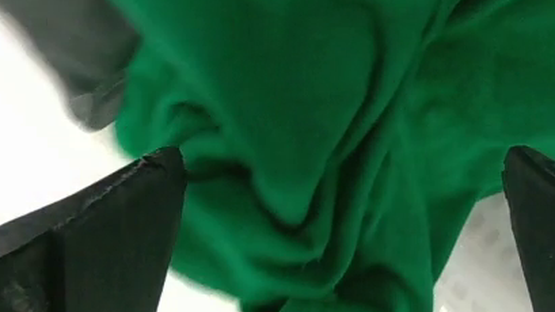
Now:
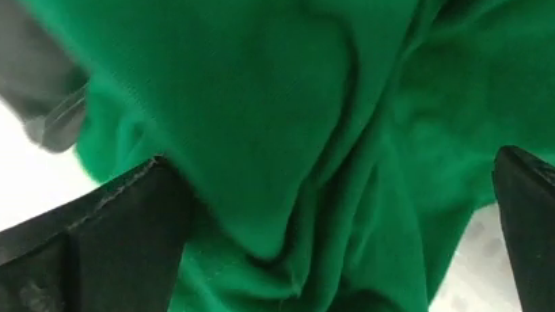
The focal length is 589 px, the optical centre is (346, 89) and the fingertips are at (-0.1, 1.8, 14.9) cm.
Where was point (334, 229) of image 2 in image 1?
[352, 203]
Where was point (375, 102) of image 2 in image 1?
[394, 89]
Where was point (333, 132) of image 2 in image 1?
[356, 114]
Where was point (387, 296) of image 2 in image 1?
[396, 271]
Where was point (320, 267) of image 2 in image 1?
[339, 237]
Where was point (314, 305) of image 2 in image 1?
[332, 272]
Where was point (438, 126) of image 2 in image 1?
[448, 116]
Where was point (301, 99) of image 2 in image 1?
[331, 82]
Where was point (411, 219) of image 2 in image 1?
[419, 203]
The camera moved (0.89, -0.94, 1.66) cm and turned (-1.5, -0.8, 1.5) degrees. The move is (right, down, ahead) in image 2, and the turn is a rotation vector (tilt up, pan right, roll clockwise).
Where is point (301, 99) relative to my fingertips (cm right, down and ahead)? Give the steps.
Match in image 1: (331, 82)
Lens distortion: small
Without the rotation = (331, 82) rotated by (1.5, 0.8, -1.5) degrees = (339, 67)
Parallax in x = 339 - 301 = 38 px
Pixels from centre = 339 - 346 = -7 px
Depth = (focal length * move right - pixels from centre * move ahead) / parallax = (589 * 0.89 - (-7) * 1.66) / 38 = (524.21 - (-11.62)) / 38 = 535.83 / 38 = 14.1 cm
Right of the camera = (x - centre x) * depth / focal length = (301 - 346) * 14.1 / 589 = -1.1 cm
Down from the camera = (y - centre y) * depth / focal length = (99 - 89) * 14.1 / 589 = 0.2 cm
From the fingertips = (right, down, depth) - fingertips = (-1.1, 0.2, 14.1) - (-0.1, 1.8, 14.9) = (-1.0, -1.6, -0.8) cm
Would closing now pinch that exact spot? maybe
